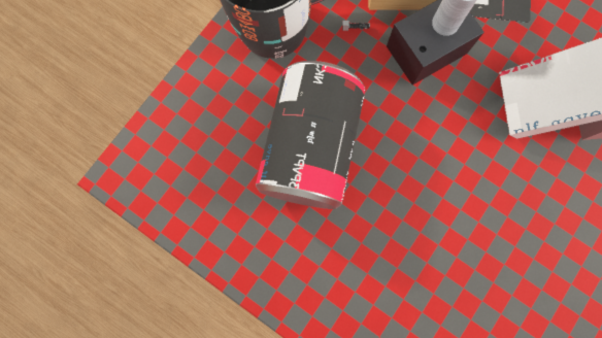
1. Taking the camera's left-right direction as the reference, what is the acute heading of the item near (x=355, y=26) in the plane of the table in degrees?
1
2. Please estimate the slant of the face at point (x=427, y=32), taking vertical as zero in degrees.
90
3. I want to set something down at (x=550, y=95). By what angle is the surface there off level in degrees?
43
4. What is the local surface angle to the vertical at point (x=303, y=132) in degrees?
83
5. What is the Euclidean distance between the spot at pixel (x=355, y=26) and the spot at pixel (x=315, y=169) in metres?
0.176
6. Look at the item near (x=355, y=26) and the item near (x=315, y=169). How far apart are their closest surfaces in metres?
0.069
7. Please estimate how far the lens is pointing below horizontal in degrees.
79
